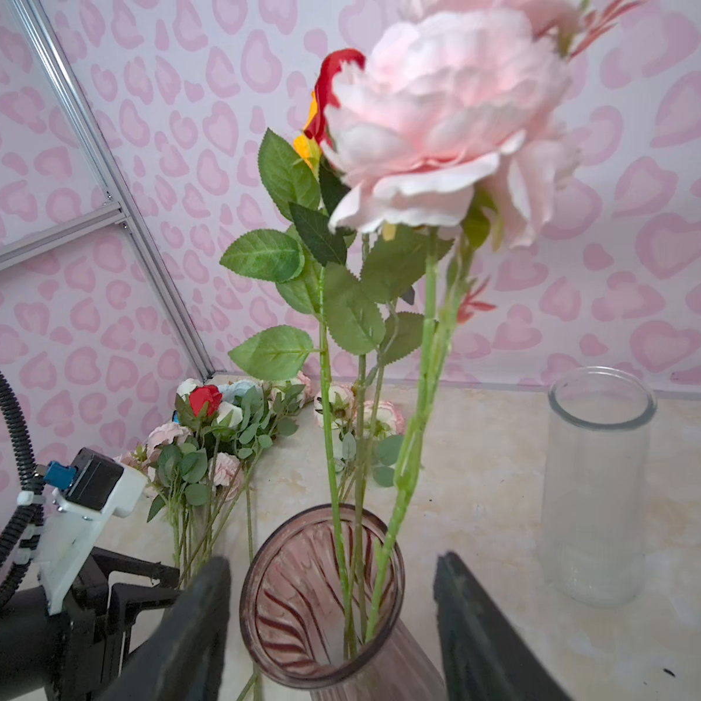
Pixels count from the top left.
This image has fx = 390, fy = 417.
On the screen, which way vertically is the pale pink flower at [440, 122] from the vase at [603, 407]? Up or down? Up.
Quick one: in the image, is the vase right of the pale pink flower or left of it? Right.
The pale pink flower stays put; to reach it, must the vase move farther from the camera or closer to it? Closer.
